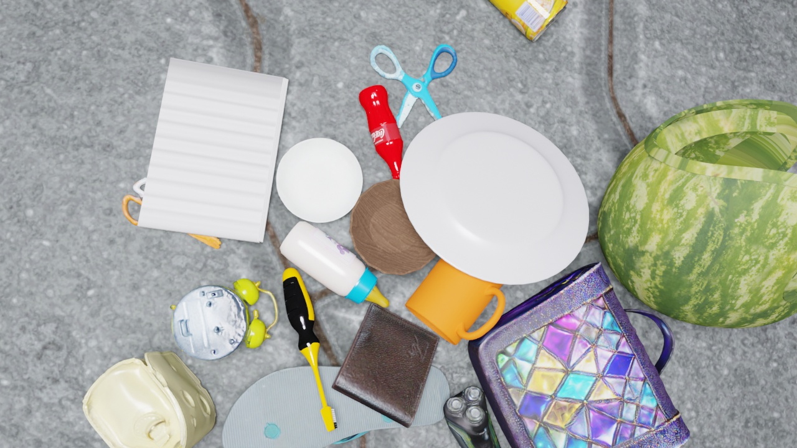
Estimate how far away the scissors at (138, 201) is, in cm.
68.1
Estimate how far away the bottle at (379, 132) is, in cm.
71.4
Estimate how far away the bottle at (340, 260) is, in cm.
68.1
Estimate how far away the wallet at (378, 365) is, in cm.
66.5
